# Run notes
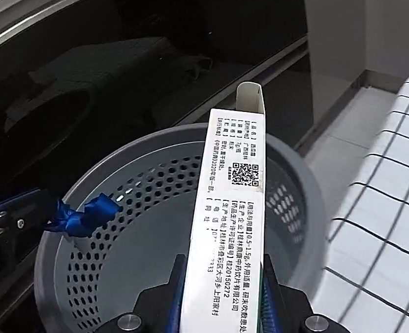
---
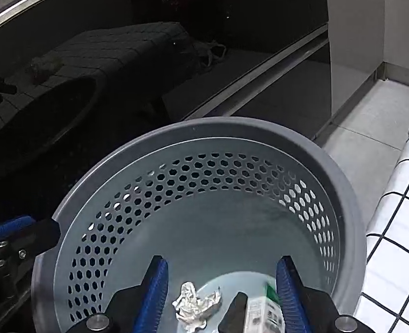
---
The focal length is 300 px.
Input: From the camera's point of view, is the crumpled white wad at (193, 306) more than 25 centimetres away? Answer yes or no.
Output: yes
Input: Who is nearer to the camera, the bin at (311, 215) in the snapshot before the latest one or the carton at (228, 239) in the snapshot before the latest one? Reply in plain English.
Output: Of the bin at (311, 215) in the snapshot before the latest one and the carton at (228, 239) in the snapshot before the latest one, the shallower in depth is the carton.
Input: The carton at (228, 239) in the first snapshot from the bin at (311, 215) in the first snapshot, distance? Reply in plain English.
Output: From the carton at (228, 239) in the first snapshot to the bin at (311, 215) in the first snapshot it is 12.3 centimetres.
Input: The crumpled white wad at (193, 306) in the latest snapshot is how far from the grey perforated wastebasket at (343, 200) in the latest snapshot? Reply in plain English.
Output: The distance separating the grey perforated wastebasket at (343, 200) in the latest snapshot and the crumpled white wad at (193, 306) in the latest snapshot is roughly 29.0 centimetres.
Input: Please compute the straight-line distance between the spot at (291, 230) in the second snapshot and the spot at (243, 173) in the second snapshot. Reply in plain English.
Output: The spot at (291, 230) in the second snapshot and the spot at (243, 173) in the second snapshot are 7.9 centimetres apart.
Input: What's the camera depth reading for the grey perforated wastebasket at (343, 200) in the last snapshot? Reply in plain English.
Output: The distance from the camera to the grey perforated wastebasket at (343, 200) in the last snapshot is 18.5 centimetres.
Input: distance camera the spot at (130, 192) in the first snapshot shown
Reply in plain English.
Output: The distance from the camera to the spot at (130, 192) in the first snapshot shown comes out to 36.1 centimetres.
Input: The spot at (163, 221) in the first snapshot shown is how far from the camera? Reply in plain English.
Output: The distance from the camera to the spot at (163, 221) in the first snapshot shown comes out to 39.5 centimetres.
